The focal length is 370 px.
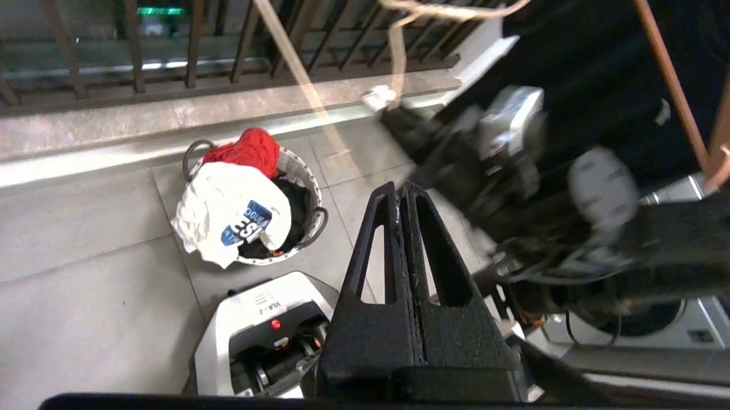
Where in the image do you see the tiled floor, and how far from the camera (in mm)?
[74, 295], 1099 mm

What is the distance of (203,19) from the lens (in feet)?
2.865

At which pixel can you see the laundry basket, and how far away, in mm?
(310, 188), 1145 mm

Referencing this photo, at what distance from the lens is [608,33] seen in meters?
0.703

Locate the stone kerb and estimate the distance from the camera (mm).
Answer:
(143, 119), 1039 mm

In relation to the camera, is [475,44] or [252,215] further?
[475,44]

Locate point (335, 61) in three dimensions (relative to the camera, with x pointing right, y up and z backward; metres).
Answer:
(-0.108, 0.523, -1.296)

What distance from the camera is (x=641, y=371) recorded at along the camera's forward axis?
4.799ft

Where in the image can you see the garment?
(230, 219)

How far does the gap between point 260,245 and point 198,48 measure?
1.784 feet

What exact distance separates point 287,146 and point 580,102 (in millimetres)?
1071

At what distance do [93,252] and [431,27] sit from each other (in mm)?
1336

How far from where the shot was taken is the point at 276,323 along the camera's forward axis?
109.0cm

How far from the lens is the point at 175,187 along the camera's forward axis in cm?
129.6

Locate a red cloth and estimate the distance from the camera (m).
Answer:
[247, 150], 1.049 m

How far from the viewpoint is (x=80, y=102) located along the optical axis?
3.103ft

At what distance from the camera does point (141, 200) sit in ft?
4.057

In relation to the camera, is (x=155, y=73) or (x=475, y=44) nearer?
(x=155, y=73)

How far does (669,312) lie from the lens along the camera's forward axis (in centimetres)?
138.9

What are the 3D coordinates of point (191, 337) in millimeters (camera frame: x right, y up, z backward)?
(-567, -417, -1203)

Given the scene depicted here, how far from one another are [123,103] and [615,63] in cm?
118.8

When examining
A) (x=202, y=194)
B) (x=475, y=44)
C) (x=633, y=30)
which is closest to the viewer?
(x=633, y=30)
